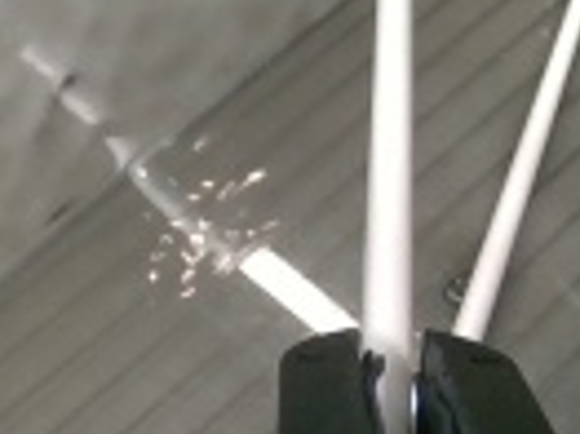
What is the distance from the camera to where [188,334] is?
0.20 metres

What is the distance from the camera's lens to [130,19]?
0.650 ft

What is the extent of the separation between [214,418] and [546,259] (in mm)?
77

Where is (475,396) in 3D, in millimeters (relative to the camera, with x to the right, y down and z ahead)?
(17, 16, 87)

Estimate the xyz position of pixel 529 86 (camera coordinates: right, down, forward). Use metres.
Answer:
(0.055, -0.029, 0.225)

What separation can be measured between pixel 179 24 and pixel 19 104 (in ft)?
0.13

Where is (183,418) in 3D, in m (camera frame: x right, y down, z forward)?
(-0.021, 0.041, 0.192)

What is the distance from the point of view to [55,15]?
0.18 m

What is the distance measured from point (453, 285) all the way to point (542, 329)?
0.80 inches

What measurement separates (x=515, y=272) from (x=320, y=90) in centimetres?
6.3

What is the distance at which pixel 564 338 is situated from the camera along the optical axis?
19.3 centimetres

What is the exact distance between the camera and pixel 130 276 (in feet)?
0.69

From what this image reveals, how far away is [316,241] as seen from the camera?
0.21m

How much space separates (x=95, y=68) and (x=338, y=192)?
0.06 meters

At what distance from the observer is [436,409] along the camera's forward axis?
89 millimetres

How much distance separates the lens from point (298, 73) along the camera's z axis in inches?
9.16

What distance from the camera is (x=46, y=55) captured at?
0.19 m
